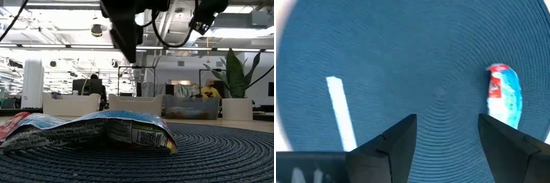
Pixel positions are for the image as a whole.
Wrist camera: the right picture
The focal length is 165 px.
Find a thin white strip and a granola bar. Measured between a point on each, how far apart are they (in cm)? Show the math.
Thin white strip: at (341, 118), depth ≈ 19.6 cm
Granola bar: at (505, 97), depth ≈ 20.7 cm
Difference across the image ≈ 20.2 cm
Depth difference = 20.7 − 19.6 = 1.1 cm
Total distance = √(difference across the image² + depth difference²) = √(20.2² + 1.1²) = 20.2 cm
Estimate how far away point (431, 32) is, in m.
0.20
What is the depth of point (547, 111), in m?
0.25
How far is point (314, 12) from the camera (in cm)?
17.6
